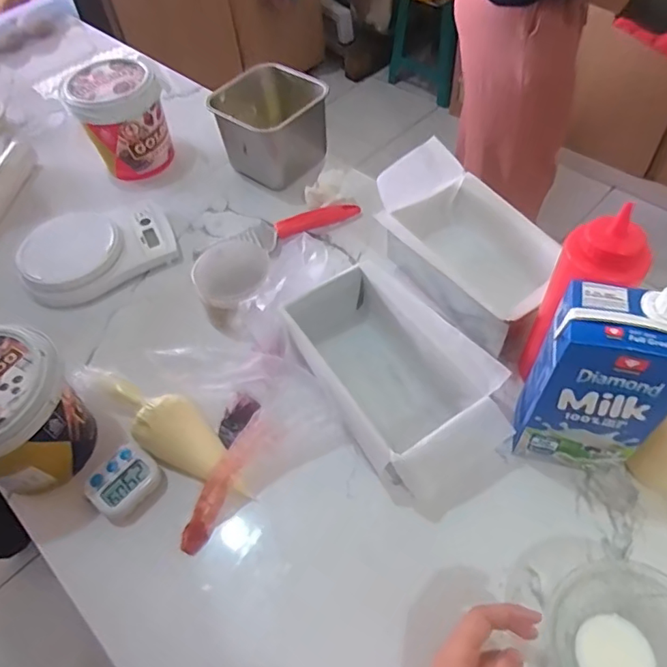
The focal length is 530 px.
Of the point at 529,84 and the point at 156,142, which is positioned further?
the point at 529,84

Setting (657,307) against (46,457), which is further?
(46,457)

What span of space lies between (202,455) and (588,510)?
374 millimetres

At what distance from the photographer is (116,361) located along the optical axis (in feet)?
2.013

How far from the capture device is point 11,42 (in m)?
0.957

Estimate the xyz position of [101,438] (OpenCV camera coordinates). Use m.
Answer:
(-0.243, 0.110, 0.561)

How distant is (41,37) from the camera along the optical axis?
993 mm

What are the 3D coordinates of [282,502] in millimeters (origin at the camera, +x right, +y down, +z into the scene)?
(-48, 160, 504)

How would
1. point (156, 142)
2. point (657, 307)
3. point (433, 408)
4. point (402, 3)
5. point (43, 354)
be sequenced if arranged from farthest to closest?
point (402, 3) > point (156, 142) > point (433, 408) > point (43, 354) > point (657, 307)

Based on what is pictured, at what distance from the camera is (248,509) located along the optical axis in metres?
0.498

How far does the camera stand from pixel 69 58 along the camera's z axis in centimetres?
106.3

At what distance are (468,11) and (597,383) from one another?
107.4cm

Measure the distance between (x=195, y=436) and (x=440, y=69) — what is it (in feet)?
6.443

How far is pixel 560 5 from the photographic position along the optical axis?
110.0cm

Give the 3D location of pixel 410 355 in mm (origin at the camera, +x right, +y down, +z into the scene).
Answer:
(81, 23, 564)

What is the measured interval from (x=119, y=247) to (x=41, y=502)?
30.7 cm

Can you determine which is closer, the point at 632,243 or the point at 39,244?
the point at 632,243

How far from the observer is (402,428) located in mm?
552

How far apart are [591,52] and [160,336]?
151.1cm

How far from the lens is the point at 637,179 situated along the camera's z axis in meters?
1.785

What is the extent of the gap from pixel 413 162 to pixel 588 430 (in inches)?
13.61

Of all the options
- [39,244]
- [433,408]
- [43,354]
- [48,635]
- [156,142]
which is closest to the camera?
[43,354]

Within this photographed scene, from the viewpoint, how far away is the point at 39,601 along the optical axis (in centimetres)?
123.2
